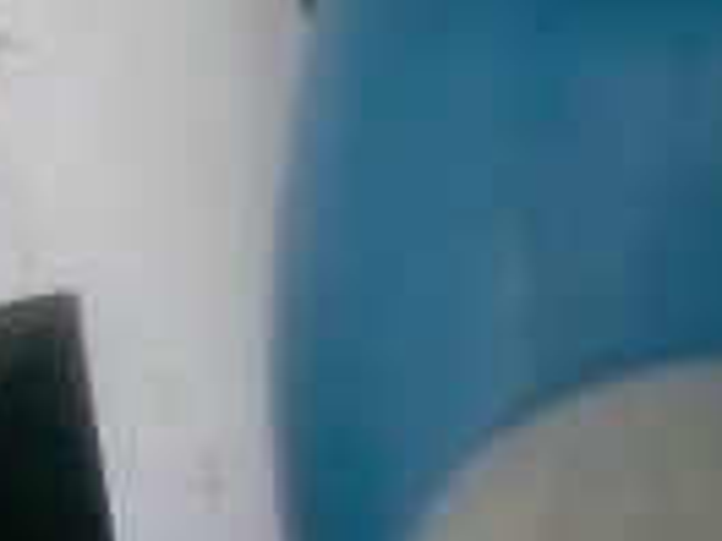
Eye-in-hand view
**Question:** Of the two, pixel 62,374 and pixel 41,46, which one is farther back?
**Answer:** pixel 41,46

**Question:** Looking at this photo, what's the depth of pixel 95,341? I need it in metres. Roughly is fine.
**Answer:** 0.31 m

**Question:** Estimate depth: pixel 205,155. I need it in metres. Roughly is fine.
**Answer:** 0.28 m

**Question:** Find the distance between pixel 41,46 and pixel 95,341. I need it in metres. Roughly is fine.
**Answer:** 0.07 m

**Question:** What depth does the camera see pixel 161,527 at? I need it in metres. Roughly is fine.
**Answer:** 0.32 m

